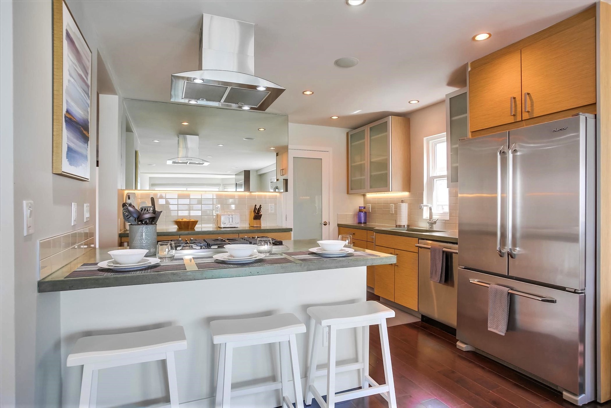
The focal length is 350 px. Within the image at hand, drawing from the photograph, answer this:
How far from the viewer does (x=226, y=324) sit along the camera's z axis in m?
1.69

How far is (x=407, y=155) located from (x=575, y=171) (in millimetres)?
2538

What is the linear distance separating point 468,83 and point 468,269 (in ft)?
5.22

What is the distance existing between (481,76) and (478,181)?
90cm

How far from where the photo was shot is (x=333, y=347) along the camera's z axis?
5.76ft

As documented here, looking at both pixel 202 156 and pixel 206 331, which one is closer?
pixel 206 331

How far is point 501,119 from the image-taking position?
8.85ft

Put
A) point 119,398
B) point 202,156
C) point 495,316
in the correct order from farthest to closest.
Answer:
point 202,156, point 495,316, point 119,398

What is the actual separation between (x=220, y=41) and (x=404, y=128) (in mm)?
2973

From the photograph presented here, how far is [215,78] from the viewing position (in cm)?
202

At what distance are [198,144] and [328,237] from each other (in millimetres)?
2296

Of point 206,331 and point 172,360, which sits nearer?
point 172,360

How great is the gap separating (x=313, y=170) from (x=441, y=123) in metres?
1.91

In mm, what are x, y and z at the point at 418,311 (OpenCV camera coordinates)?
(1203, 1147, 3693)

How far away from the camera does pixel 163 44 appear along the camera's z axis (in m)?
2.60

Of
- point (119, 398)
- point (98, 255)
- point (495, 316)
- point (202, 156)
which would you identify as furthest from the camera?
point (202, 156)

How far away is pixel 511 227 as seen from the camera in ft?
7.95

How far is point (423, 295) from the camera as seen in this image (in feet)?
11.6

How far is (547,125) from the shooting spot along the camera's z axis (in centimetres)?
224

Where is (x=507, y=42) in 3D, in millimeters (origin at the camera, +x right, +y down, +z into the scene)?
(1511, -1204, 2590)

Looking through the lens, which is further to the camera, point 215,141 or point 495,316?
point 215,141

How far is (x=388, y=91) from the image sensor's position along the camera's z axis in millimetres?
3631

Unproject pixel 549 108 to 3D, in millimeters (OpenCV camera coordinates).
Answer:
(1656, -647, 2355)
